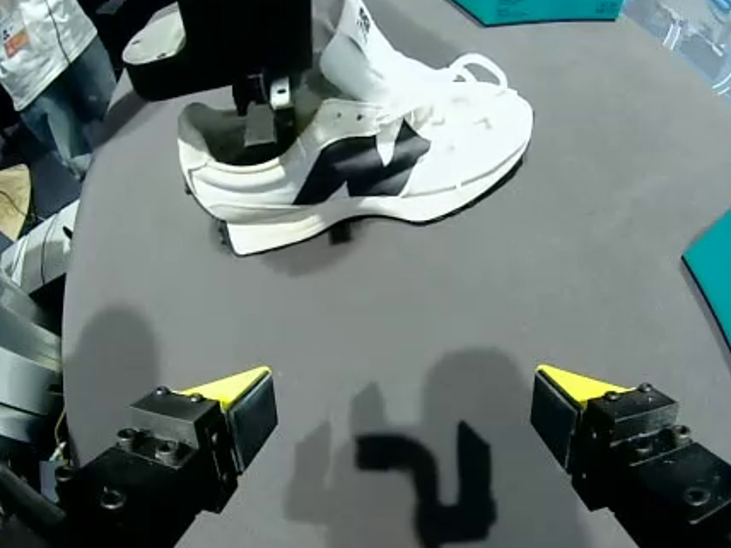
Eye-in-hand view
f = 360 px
[INFO] direct distance the shoe at pixel 362,134–the surface at 472,86: 4 in
[INFO] the surface at 472,86-the surface at 491,45 closer to camera: the surface at 472,86
[INFO] depth at the surface at 330,475: 9 in
